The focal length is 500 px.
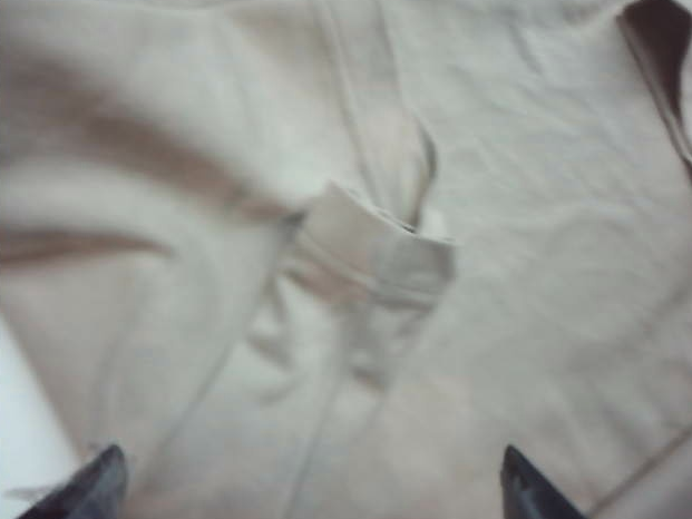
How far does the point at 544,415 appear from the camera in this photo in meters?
0.21

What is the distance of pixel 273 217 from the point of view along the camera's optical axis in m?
0.18

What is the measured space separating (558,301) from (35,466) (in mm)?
201

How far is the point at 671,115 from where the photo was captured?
0.25 meters

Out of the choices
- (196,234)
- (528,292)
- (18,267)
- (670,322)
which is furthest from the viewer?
(670,322)

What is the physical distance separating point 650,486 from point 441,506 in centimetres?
11.0

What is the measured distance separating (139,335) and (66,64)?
7.8 centimetres

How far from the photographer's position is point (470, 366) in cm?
20.3

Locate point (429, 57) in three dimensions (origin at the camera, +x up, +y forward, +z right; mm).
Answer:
(81, 203, 34)

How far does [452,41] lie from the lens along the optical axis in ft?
0.68

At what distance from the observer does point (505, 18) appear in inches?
8.56

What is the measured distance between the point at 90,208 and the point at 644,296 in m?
0.24

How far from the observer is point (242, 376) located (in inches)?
6.74

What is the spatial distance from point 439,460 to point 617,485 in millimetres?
95

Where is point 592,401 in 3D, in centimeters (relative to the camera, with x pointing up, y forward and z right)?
(-6.3, 22.4, 11.0)

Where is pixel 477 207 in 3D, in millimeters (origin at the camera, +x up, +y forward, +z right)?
(21, 208, 55)

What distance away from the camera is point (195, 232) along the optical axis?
0.548 ft

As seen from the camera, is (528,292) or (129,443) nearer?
(129,443)

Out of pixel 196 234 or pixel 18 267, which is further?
pixel 196 234

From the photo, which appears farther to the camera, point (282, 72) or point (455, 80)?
point (455, 80)

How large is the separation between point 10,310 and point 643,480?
0.860 ft

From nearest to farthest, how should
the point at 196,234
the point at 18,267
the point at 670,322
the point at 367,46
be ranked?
1. the point at 18,267
2. the point at 196,234
3. the point at 367,46
4. the point at 670,322

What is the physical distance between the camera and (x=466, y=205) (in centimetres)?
20.7
